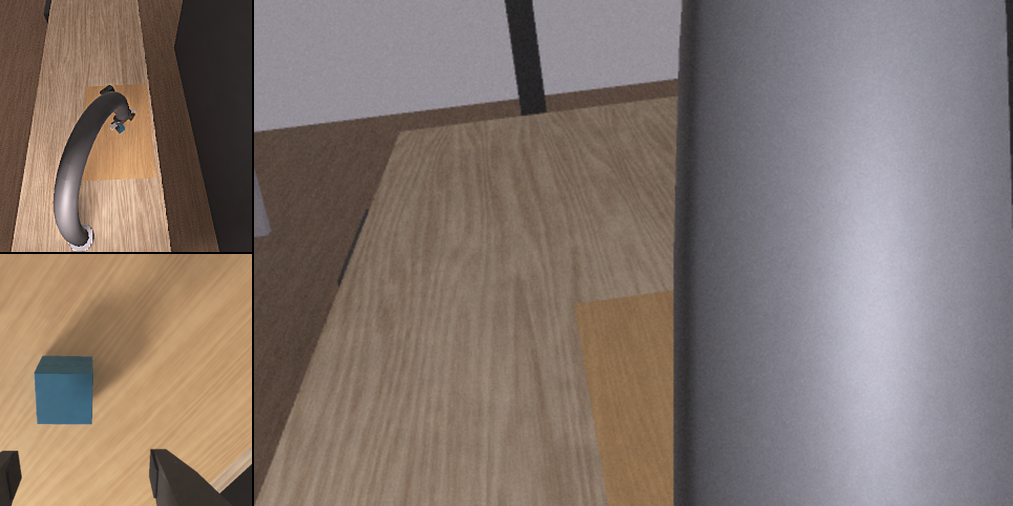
(1) Range to the block @ <64, 390>, in centimetres?
Solution: 15.4
(2) Tell me how much more distant the point at <237, 448> is than the point at <8, 413>. Answer in centimetres.
Solution: 3.2
(3) Is the point at <43, 268> at a shallower depth than the point at <22, 418>?
Solution: yes
(4) Distance from the point at <22, 418> to the block @ <64, 390>, in centimetres?
Solution: 5.6
(5) Guess how far the point at <106, 289> is from the lens. Answer in centimetres.
Solution: 16.8
(6) how far is it the point at <8, 413> to the point at <43, 268>
Answer in centimetres.
Solution: 9.5
(7) does the point at <140, 470> exceed 10 centimeters in distance from the camera
Solution: yes
